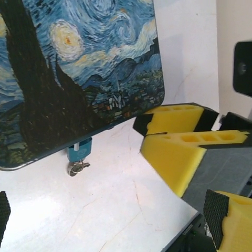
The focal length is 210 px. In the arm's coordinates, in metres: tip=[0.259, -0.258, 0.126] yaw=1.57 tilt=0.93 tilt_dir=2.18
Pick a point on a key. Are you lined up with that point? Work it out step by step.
Key: pixel (74, 167)
Where the gripper would land if lowered vertically: (6, 172)
Error right in the picture ≈ 0.070 m
Error up in the picture ≈ -0.005 m (as if seen from straight overhead; perspective puts the point's pixel above the landing spot)
Picture right, in the arm's axes = (cos(yaw), sin(yaw)) = (cos(1.57), sin(1.57)) = (0.001, 1.000)
Picture up, in the arm's axes = (-sin(yaw), cos(yaw)) = (-1.000, 0.001)
Move = error right × picture right + error up × picture up = 0.070 × (0.001, 1.000) + (-0.005) × (-1.000, 0.001) = (0.005, 0.070) m
Goal = tip + move = (0.259, -0.258) + (0.005, 0.070) = (0.264, -0.188) m
Length of the move = √(0.005² + 0.070²) = 0.070 m
Lined up (within 0.02 m)? 0.070 ≥ 0.02, so no
